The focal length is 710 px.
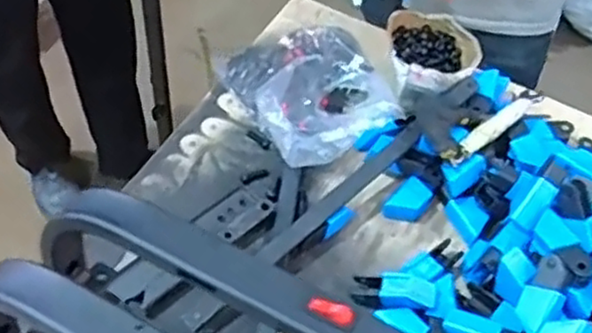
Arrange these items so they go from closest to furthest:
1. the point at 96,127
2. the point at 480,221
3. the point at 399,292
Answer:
the point at 399,292 < the point at 480,221 < the point at 96,127

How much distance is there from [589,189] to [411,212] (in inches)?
7.56

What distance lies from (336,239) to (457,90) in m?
0.248

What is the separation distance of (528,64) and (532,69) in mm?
16

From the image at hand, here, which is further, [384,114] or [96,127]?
[96,127]

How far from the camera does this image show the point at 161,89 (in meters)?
1.328

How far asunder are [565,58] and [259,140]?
1944 millimetres

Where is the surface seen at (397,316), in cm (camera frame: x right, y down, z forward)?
(10.3, 15.2, 71.9)

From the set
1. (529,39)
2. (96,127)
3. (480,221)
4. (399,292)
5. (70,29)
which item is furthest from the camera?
(96,127)

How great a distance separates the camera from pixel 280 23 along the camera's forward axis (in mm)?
1033

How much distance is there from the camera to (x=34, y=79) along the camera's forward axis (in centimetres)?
149.6

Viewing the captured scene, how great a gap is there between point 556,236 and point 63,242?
50.2 cm

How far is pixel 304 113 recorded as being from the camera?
87.9 cm

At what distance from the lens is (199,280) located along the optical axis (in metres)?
0.400

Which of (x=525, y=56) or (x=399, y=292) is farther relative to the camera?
(x=525, y=56)

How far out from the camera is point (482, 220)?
2.645ft

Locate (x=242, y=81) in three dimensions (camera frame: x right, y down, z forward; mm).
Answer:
(-69, -110, 907)

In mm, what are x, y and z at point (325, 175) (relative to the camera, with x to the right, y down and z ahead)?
(36, 11, 847)

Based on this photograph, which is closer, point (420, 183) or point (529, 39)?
point (420, 183)

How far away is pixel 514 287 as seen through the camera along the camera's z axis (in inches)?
28.05

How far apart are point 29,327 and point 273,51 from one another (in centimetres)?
51.5

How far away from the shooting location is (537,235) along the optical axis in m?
0.747

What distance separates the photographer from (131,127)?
166.6 cm
